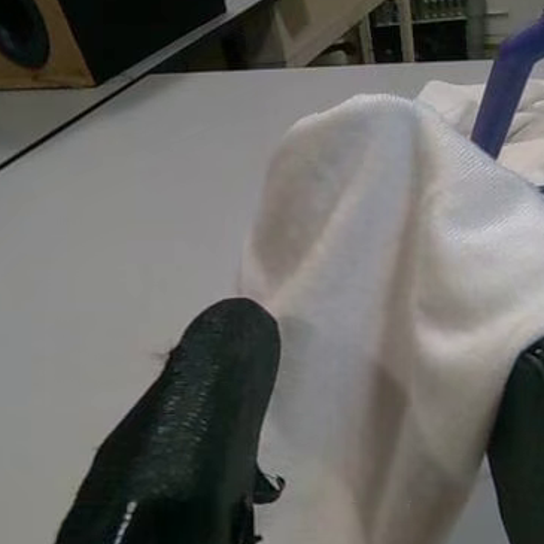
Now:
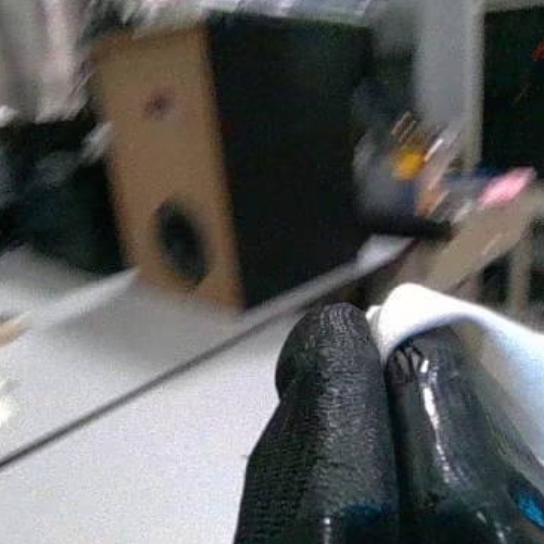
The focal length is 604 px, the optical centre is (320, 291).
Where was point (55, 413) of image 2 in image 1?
out of view
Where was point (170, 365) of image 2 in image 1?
[25, 145]
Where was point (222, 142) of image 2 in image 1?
out of view
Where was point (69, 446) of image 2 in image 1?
out of view
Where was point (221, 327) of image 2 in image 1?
[76, 101]
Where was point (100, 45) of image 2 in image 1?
out of view
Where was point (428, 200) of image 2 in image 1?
out of view
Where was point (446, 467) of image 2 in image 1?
on the gripper
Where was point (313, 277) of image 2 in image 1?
[171, 37]
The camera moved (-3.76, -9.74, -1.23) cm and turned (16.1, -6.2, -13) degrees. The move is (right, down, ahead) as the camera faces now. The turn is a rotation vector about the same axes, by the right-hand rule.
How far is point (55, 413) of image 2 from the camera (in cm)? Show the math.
Same point in image 1: out of view, so can't triangulate
Estimated depth ≈ 52.5 cm
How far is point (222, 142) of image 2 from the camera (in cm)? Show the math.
Same point in image 1: out of view, so can't triangulate
Estimated depth ≈ 63.6 cm
